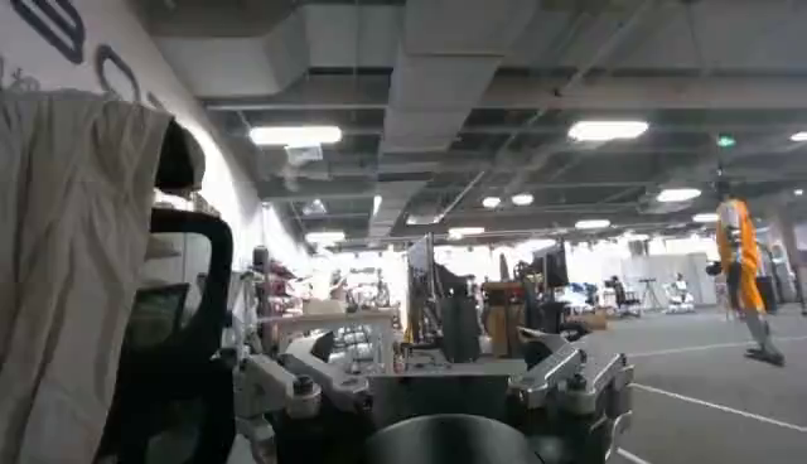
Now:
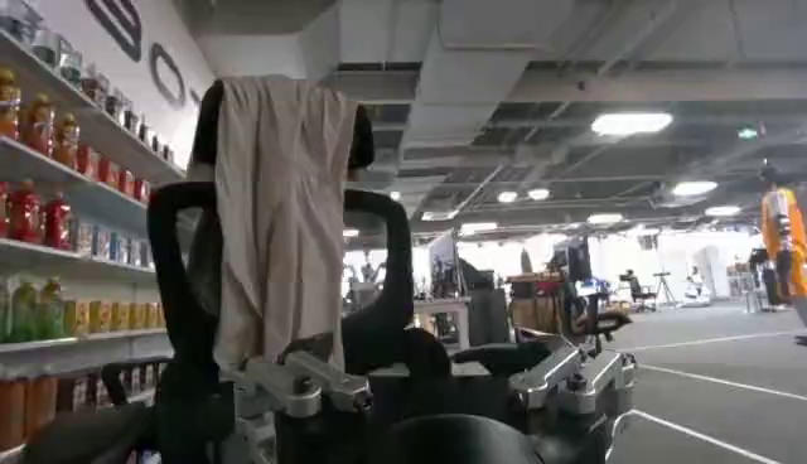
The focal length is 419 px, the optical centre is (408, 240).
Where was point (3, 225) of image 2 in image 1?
out of view
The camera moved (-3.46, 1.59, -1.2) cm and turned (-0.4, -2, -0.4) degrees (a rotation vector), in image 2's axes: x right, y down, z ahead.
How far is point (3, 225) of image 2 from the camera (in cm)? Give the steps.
Match in image 1: out of view, so can't triangulate
Depth ≈ 84.6 cm
